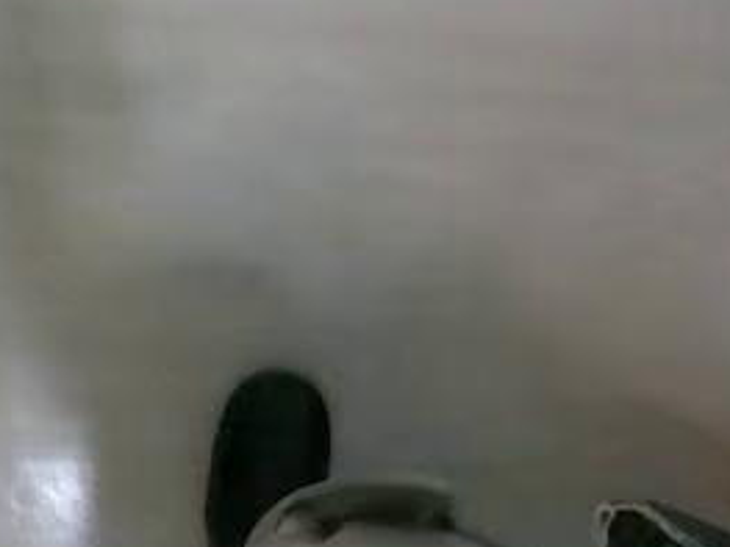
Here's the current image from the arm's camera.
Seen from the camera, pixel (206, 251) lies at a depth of 63.8cm.
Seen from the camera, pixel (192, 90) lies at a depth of 63.1cm.
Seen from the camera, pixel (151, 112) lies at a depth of 62.7cm.
